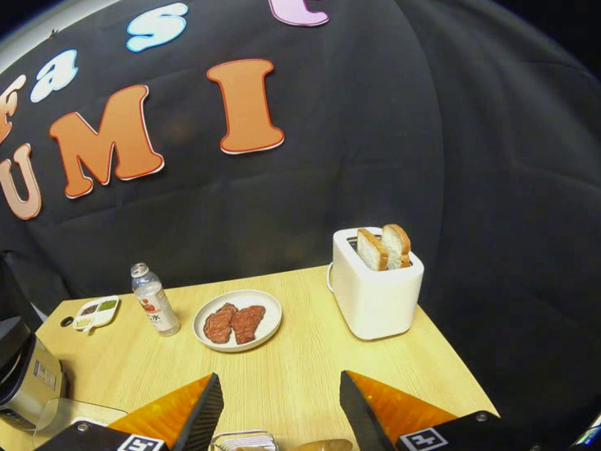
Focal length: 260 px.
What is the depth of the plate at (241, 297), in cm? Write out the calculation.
Real span ≈ 20.2 cm
Edge pixels: (193, 332), (282, 310)
Apparent span = sqrt((282 - 193)^2 + (332 - 310)^2) = 92 px
Depth = focal length * real span / apparent span = 260 * 20.2 / 92 = 57.1 cm
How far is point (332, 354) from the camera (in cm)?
43.6
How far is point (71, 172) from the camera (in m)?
0.583
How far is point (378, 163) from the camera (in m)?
0.638
